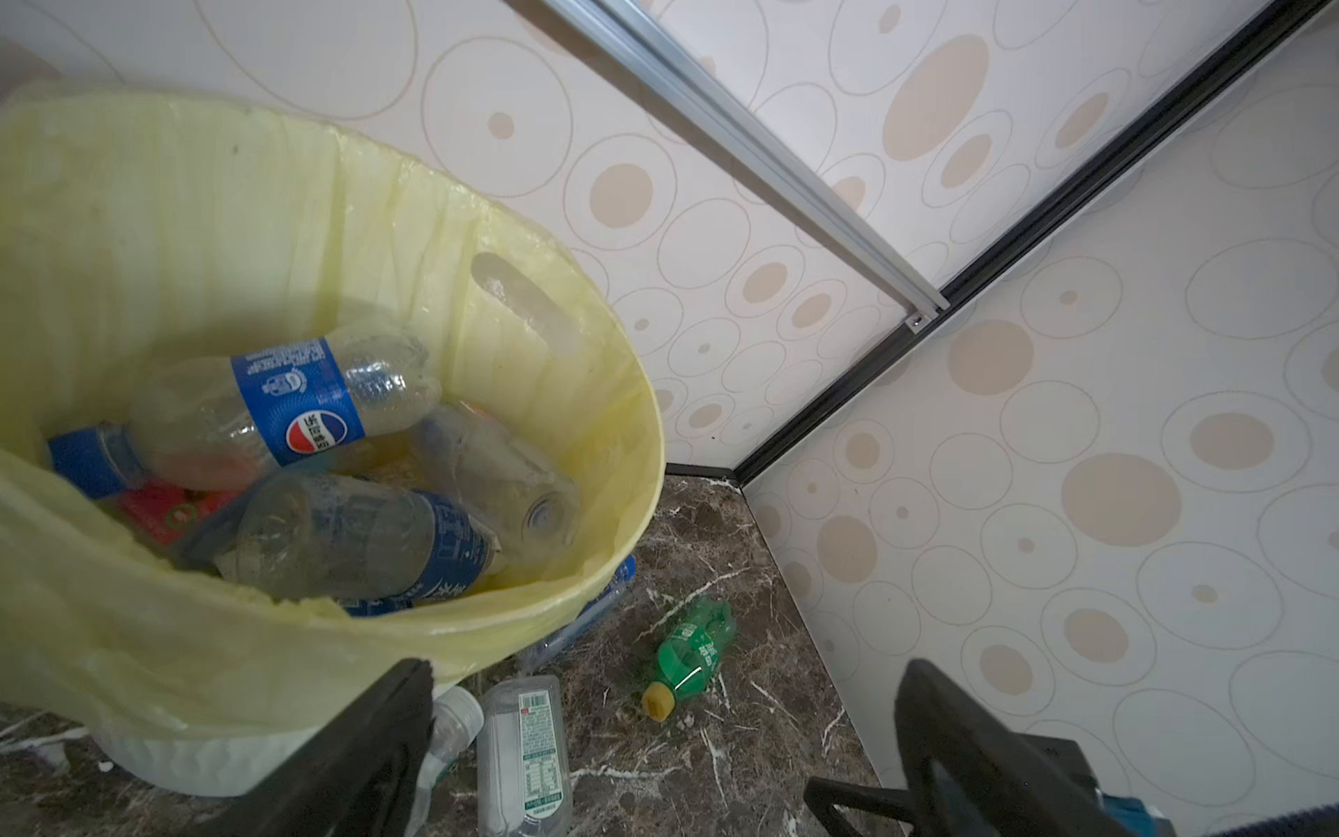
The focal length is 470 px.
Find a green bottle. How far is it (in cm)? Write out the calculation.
Position in the image: (690, 652)
Endpoints: (651, 718), (722, 602)
Apparent size = √((722 − 651)² + (718 − 602)²) = 136 px
True size ≈ 15.0 cm
Depth = focal length × true size / apparent size = 470 × 15.0 / 136 = 51.8 cm
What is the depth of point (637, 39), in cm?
30.0
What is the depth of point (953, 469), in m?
0.69
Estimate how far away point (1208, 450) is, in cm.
51.8
